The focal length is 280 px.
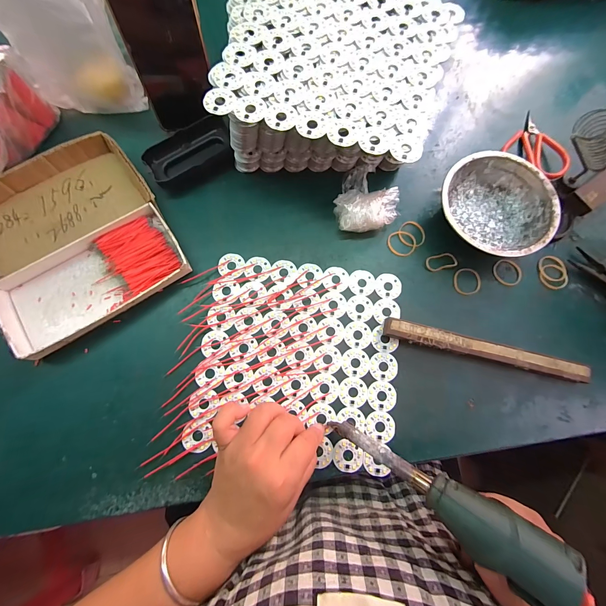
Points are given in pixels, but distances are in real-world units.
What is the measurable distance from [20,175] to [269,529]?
45.5 cm

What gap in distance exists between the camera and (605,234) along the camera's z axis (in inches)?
13.85

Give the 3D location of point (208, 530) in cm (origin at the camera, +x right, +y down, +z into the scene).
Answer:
(-7.6, 18.4, 22.9)

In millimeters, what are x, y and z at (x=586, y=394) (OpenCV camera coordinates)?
(303, 97, 303)

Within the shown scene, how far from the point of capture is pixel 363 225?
0.327 metres

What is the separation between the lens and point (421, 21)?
0.308 meters

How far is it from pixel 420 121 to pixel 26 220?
446mm

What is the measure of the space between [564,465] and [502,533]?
753 mm

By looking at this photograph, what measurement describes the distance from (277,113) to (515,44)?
1.458 feet

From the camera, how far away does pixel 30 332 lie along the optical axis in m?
0.301

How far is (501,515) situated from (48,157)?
0.549 meters

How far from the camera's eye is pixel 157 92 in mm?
416

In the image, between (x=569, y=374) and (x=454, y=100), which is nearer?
(x=569, y=374)

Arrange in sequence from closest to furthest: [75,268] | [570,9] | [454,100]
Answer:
[75,268] → [454,100] → [570,9]

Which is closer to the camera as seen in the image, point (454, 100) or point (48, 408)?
point (48, 408)

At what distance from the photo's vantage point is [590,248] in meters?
0.344

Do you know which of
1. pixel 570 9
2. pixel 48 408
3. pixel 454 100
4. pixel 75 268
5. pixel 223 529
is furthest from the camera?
pixel 570 9

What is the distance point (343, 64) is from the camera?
0.947 feet

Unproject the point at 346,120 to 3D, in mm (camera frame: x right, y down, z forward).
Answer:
(42, -176, 274)

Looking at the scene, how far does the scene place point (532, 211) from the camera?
0.331 metres

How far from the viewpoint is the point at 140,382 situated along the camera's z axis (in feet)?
0.967

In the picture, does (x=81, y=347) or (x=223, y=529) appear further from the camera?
(x=81, y=347)

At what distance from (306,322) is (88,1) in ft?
1.272
